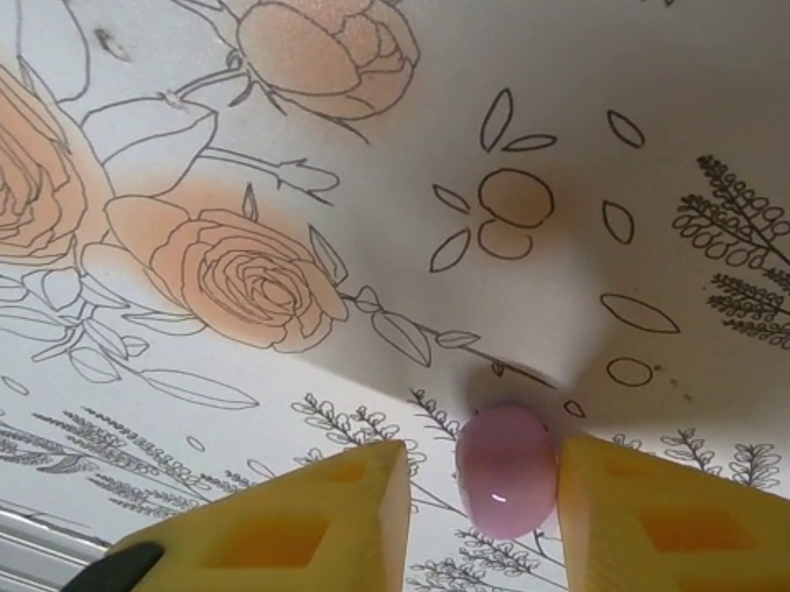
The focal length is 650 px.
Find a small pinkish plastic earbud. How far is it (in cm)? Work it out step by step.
Location: (506, 454)
Edge pixels: (496, 406), (518, 536)
Apparent size = √((518 − 496)² + (536 − 406)²) = 132 px
Actual size ≈ 2.0 cm
Distance from the camera = focal length × actual size ÷ apparent size = 650 × 2.0 ÷ 132 = 9.8 cm
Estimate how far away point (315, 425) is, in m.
0.109
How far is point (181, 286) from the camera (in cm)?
9.3
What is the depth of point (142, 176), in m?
0.081
